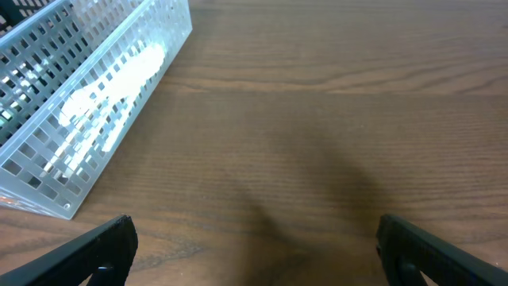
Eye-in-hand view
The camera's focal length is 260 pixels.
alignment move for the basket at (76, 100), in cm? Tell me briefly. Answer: Jog 14.3 cm to the left and 1.6 cm up.
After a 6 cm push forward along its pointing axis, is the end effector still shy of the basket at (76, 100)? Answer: Yes
